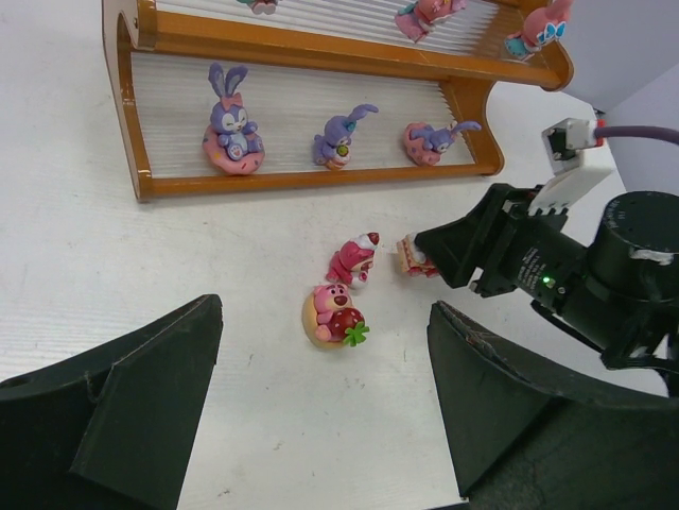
Operator: Going 30 centimetres along the direction the fingers point: short of the pink figurine near (352, 262) still? Reply YES or NO.
Robot: NO
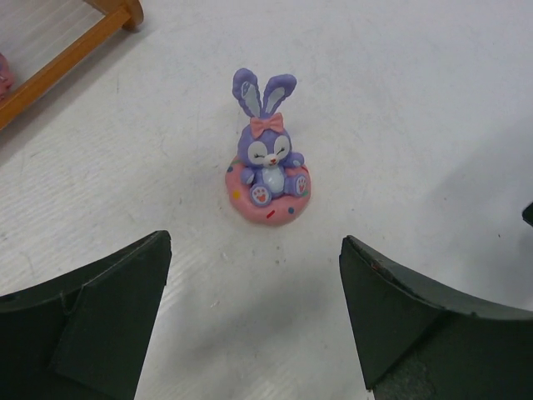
Operator: Going 6 centimetres along the direction the fingers point: short of the purple bunny toy near (265, 152) still? Reply YES or NO.
Robot: YES
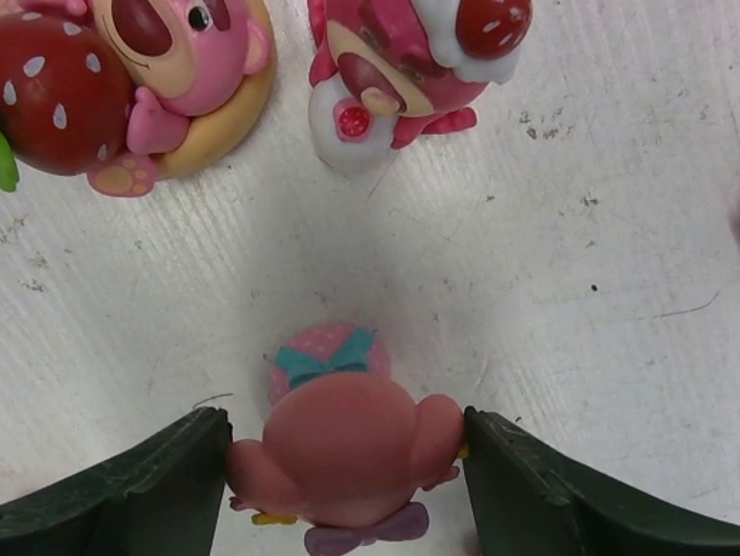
Operator: Going 7.5 centimetres along the direction the fingers point: short of the pink figurine near (189, 42) still? Reply YES or NO.
Robot: NO
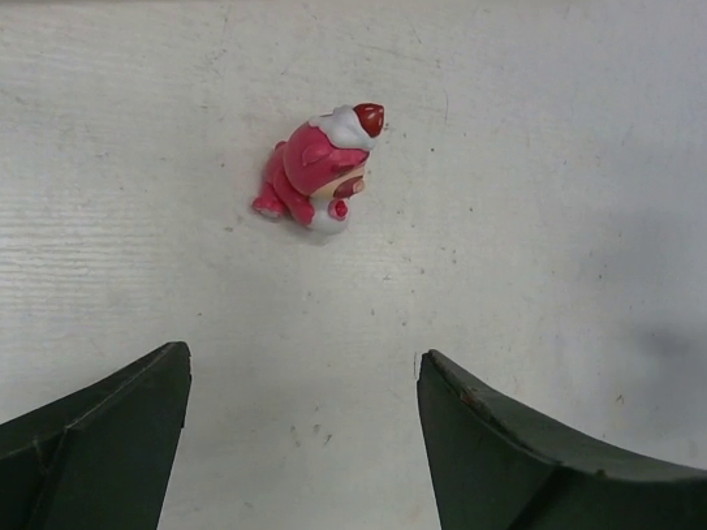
Operator: Going 3.5 centimetres along the direction the fingers point: short of the red-pink plastic figurine near (314, 171) still? Reply YES or NO.
Robot: YES
